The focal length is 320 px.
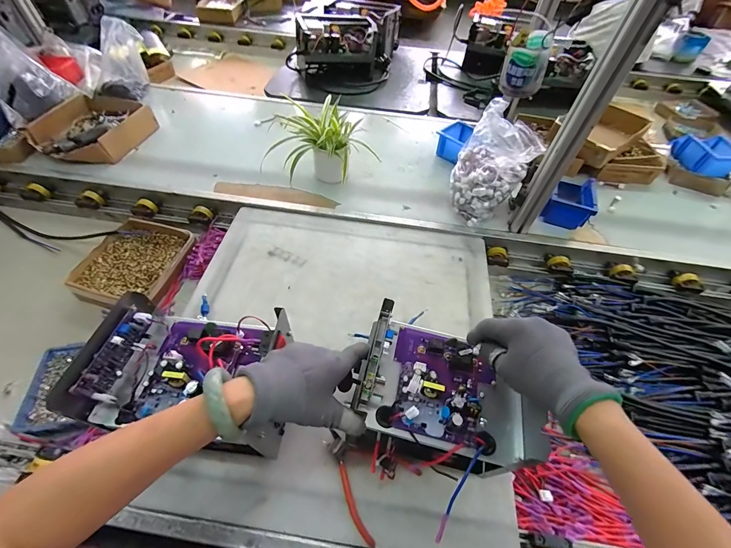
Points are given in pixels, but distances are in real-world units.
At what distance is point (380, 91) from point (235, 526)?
50.44 inches

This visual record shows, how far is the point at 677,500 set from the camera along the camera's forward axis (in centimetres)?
22.4

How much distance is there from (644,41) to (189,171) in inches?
38.67

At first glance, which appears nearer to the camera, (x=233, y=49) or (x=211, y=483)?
(x=211, y=483)

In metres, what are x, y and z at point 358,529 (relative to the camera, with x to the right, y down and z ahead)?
(-0.009, 0.348, 0.440)

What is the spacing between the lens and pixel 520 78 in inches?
19.02

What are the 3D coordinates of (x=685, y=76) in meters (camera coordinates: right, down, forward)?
(1.434, -0.884, 1.444)

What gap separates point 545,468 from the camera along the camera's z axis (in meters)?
0.529

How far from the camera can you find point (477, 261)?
73.4 cm

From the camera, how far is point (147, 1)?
1.581 meters

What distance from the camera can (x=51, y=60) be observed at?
41.58 inches

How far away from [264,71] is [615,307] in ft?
5.431

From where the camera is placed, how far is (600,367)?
0.625m

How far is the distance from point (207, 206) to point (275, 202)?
0.190 meters

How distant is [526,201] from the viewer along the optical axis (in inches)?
27.93

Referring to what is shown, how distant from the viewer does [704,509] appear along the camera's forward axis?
0.714 feet

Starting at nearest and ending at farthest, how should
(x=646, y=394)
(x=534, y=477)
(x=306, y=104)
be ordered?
(x=534, y=477) → (x=646, y=394) → (x=306, y=104)

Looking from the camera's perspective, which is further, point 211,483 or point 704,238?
point 704,238

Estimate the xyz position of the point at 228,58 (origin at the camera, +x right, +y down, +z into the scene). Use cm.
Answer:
(-62.6, -98.6, 147.7)

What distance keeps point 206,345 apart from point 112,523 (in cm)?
27.2

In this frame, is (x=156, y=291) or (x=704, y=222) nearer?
(x=156, y=291)

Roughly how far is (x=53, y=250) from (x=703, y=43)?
254.7 cm

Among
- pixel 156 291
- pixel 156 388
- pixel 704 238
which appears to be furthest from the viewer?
pixel 704 238
